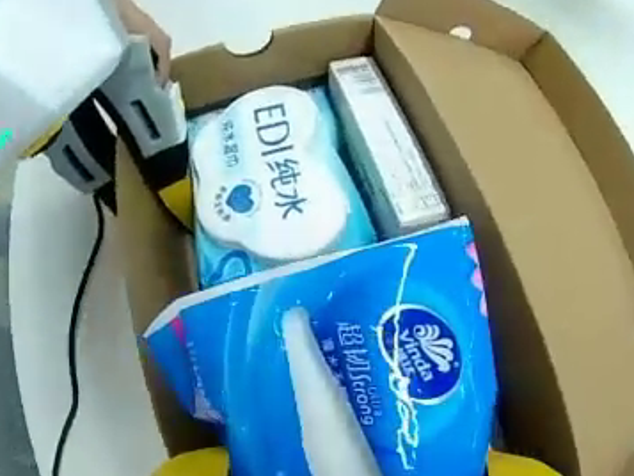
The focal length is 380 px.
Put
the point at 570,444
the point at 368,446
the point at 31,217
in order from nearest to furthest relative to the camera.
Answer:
the point at 368,446 → the point at 570,444 → the point at 31,217

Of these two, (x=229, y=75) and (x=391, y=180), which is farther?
(x=229, y=75)

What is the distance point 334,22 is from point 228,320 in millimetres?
182

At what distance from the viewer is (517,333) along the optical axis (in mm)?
140

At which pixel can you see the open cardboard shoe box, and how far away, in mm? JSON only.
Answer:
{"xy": [602, 260], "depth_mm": 174}

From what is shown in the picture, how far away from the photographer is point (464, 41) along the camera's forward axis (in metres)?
0.220

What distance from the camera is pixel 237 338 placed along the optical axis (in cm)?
8.0

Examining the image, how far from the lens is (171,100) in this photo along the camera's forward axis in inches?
6.56

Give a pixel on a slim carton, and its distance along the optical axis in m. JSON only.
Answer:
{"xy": [389, 144], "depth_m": 0.185}

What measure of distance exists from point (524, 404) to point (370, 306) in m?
0.120

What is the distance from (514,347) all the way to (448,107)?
4.63 inches

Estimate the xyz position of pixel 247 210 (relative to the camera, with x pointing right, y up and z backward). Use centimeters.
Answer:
(-3.3, 1.3, -17.6)

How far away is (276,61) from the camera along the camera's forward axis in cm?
20.4

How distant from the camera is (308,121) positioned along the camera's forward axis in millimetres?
196

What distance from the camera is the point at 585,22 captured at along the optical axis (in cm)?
36.5

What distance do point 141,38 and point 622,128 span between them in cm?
42.2

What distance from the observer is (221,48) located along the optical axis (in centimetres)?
18.7

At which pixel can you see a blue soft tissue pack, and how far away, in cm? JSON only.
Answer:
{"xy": [363, 439], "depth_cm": 7.1}

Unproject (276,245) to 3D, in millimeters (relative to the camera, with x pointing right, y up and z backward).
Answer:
(-18, -3, -169)

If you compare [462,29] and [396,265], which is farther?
[462,29]

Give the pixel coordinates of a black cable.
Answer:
[75,315]
